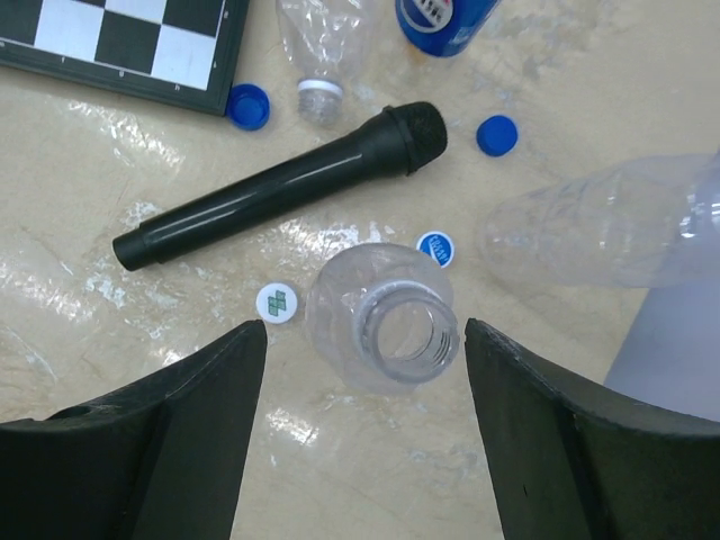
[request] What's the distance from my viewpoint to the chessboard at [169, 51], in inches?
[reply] 11.4 in.
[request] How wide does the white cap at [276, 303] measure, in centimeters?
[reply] 2.9 cm.
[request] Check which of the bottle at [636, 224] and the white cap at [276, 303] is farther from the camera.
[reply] The white cap.
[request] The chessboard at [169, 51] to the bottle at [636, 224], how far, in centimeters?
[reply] 29.7 cm.
